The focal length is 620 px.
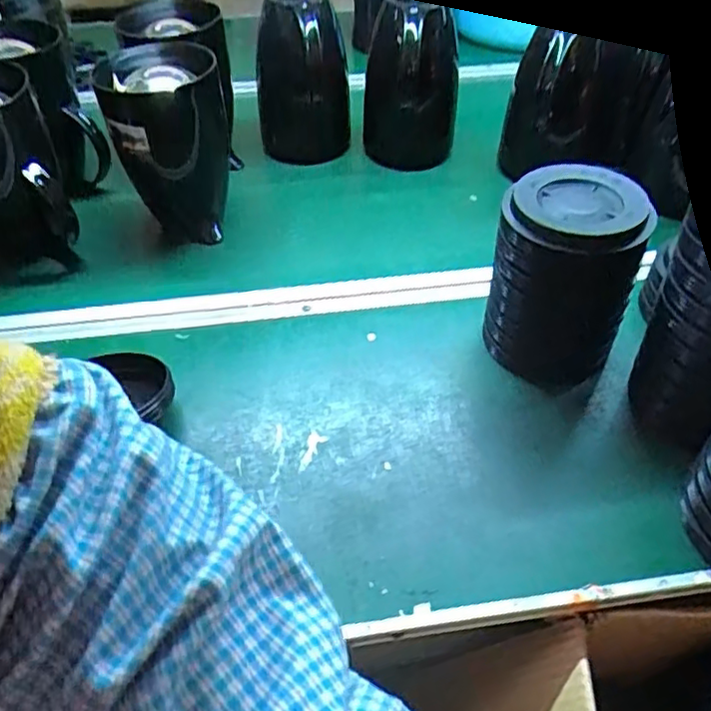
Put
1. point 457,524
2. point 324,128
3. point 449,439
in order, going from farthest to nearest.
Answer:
point 324,128 → point 449,439 → point 457,524

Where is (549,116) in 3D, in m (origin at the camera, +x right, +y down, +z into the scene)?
(0.242, -0.298, 0.775)

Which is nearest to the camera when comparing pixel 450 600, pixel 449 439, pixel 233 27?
pixel 450 600

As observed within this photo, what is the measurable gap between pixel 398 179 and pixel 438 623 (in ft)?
2.05

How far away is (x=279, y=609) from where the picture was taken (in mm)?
226

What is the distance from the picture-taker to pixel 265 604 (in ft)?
0.74

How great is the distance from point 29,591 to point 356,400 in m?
0.40

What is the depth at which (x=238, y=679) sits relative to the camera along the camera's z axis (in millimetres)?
205

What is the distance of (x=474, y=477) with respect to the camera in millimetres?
526

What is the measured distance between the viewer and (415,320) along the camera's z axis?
0.66 meters

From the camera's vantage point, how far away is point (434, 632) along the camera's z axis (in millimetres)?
445

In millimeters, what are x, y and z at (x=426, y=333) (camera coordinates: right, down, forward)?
(75, -23, 651)

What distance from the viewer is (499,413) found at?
57.6cm

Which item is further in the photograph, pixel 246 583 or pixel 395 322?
pixel 395 322

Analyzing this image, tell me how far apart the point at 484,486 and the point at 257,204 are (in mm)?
472

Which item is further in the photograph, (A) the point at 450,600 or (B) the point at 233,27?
(B) the point at 233,27

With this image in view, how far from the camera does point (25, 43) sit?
74.1cm

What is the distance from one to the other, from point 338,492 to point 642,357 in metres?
0.30

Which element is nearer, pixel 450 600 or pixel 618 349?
pixel 450 600

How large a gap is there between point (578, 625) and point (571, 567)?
4.2 centimetres

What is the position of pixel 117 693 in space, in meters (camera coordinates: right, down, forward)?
(-0.071, 0.101, 0.185)

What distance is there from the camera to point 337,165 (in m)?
0.87

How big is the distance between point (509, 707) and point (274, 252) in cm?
56.4
